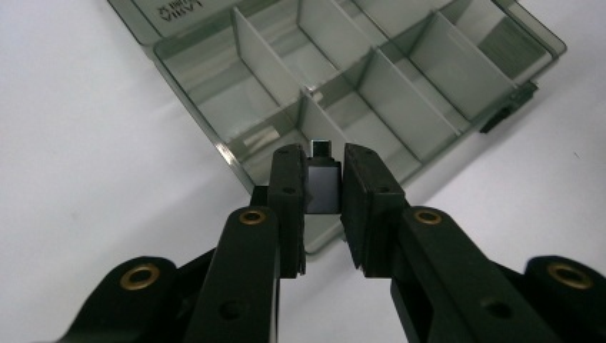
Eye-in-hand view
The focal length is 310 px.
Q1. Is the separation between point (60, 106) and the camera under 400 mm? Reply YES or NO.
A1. YES

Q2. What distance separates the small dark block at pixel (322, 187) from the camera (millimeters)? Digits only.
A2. 95

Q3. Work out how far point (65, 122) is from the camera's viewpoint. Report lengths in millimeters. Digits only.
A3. 179

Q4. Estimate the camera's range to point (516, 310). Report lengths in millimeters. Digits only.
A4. 45

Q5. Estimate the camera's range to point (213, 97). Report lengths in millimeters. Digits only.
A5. 192

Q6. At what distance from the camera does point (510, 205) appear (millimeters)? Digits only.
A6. 191

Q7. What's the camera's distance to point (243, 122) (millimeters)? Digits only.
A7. 189

